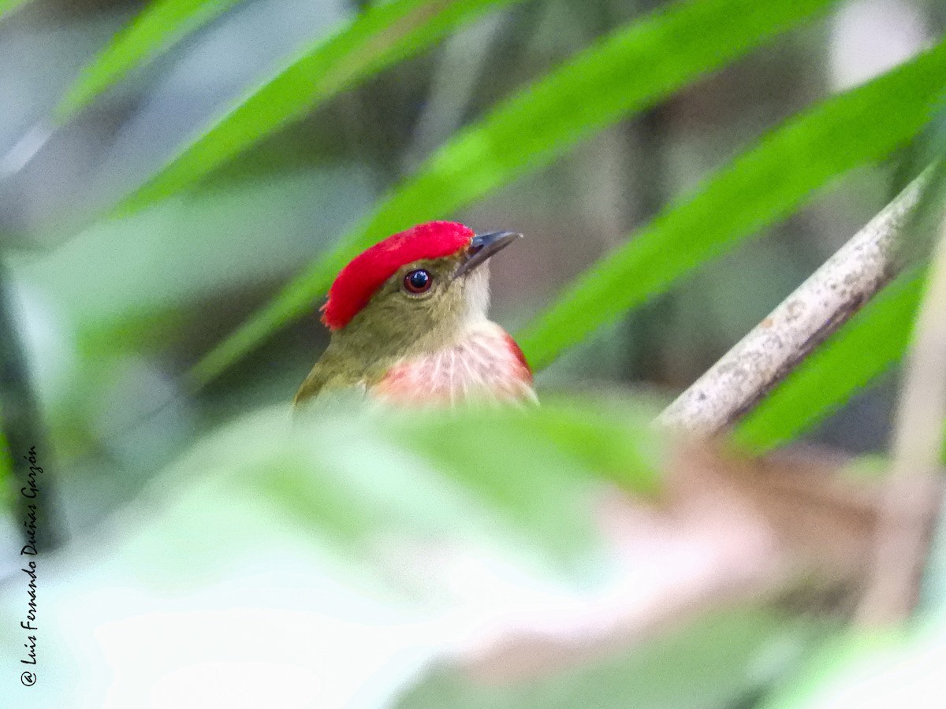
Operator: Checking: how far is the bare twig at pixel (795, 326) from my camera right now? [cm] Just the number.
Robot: 22
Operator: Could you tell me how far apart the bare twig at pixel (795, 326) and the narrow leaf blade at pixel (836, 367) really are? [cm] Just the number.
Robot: 1
